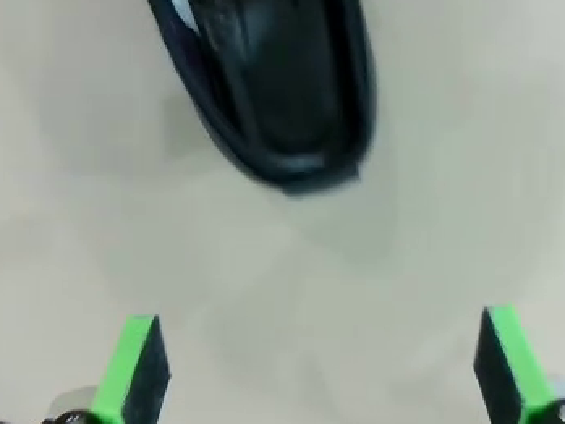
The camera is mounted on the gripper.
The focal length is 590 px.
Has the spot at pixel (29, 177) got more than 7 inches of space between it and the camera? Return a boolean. True
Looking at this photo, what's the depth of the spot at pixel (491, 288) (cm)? Depth: 34.2 centimeters.
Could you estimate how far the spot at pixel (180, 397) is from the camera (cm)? I'd say 34.5 centimeters.
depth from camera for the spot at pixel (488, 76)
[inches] The spot at pixel (488, 76) sits about 11.5 inches away.
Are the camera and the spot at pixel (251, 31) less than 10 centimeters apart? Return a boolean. False
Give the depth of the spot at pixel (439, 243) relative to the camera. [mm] Its depth is about 325 millimeters.
